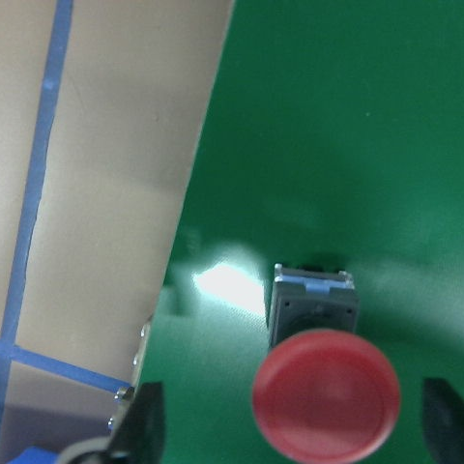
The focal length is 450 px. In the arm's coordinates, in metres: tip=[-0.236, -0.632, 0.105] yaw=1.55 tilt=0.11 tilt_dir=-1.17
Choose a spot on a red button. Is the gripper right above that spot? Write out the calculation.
Red button: pixel (326, 391)
Going straight down, the gripper lands at: (289, 394)
Offset right in the image ≈ 0.013 m
Offset up in the image ≈ 0.006 m
Image right, in the arm's axes = (cos(yaw), sin(yaw)) = (cos(1.55), sin(1.55)) = (0.021, 1.000)
Image up, in the arm's axes = (-sin(yaw), cos(yaw)) = (-1.000, 0.021)
Move = offset right * image right + offset up * image up = 0.013 * (0.021, 1.000) + 0.006 * (-1.000, 0.021) = (-0.006, 0.013) m
Goal = tip + move = (-0.236, -0.632) + (-0.006, 0.013) = (-0.242, -0.619) m
Distance to move = sqrt((-0.006)^2 + 0.013^2) = 0.014 m
Lined up (within 0.02 m)? 0.014 < 0.02, so yes
